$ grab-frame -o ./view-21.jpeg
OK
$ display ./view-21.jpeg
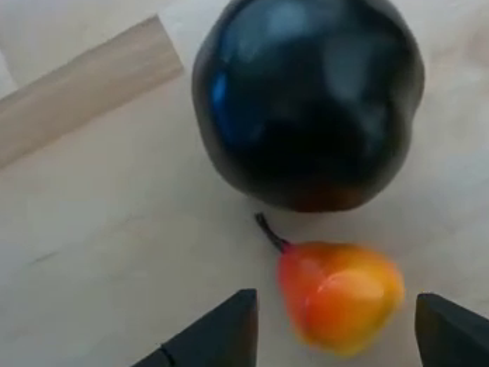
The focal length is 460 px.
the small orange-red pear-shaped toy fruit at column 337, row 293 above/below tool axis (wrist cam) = 0.2 cm up
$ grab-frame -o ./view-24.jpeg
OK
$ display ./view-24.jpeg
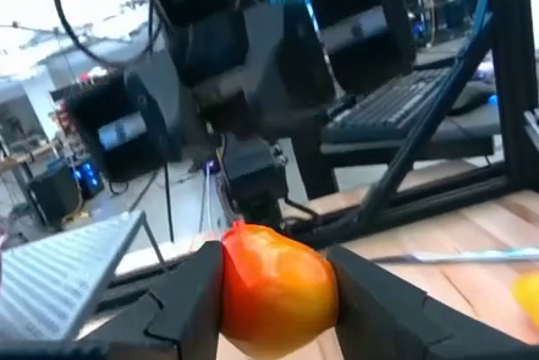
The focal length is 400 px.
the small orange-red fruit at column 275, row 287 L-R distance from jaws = 0.2 cm to the left
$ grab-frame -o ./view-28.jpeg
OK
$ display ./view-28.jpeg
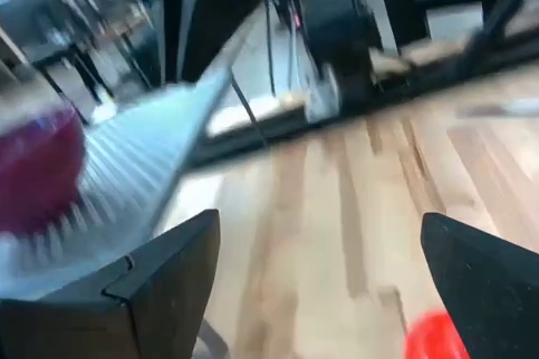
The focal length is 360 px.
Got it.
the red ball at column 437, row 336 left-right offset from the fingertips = 7.6 cm to the right
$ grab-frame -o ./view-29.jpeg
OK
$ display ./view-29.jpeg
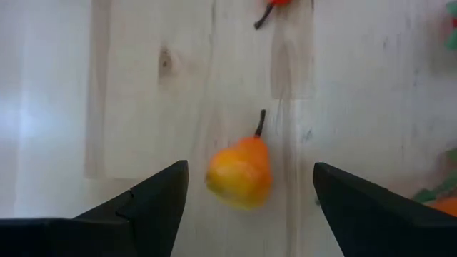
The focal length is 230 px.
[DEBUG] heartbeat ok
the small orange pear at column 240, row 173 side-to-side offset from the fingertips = 0.6 cm to the left
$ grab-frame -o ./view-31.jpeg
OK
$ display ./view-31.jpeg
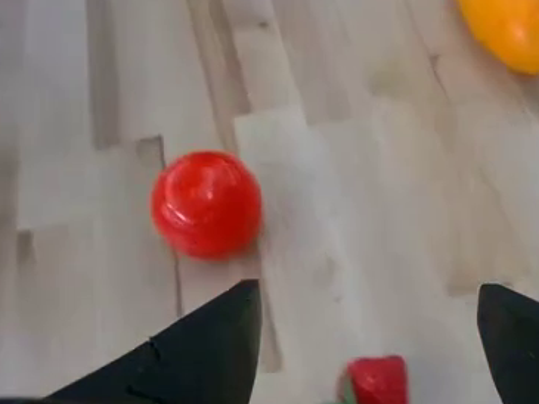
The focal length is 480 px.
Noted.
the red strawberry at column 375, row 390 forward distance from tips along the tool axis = 6.4 cm
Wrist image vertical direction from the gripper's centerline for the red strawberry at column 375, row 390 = down
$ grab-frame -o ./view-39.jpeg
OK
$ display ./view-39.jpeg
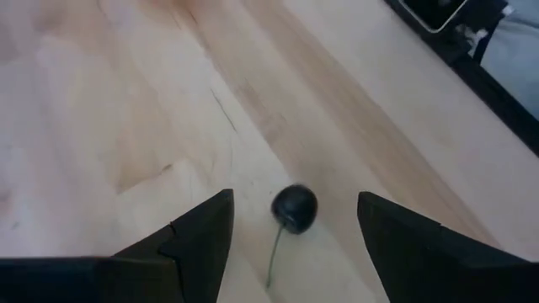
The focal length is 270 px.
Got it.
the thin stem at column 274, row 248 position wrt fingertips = 0.9 cm to the left, 4.4 cm down, 2.6 cm forward
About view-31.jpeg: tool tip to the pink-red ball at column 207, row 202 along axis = 11.6 cm
